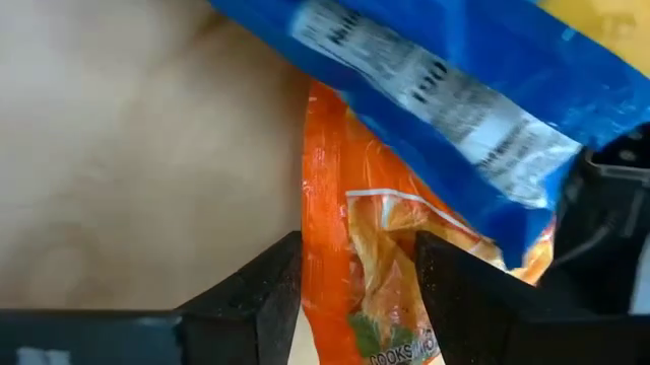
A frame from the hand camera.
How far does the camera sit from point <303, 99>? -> 11.8 cm
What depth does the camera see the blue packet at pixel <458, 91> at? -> 7.9 cm
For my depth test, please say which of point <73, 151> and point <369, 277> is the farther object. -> point <369, 277>
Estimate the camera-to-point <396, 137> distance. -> 8.8 cm
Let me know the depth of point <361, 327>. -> 10.0 cm
